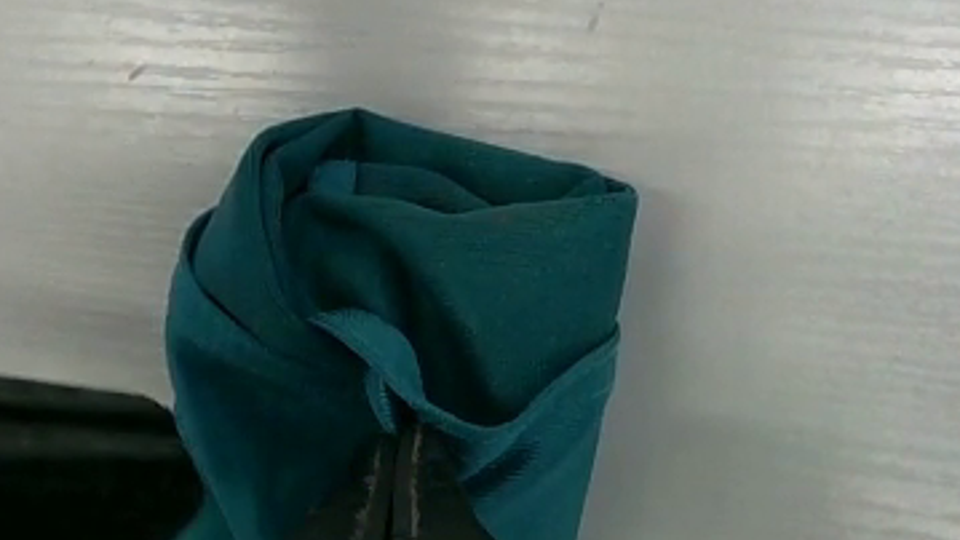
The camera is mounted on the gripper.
(1) how much distance between gripper fingers and the cloth at column 389, row 274
No need to be exact. Reply in plain English.
Solution: Distance from the fingertips to the cloth at column 389, row 274: 3 cm.
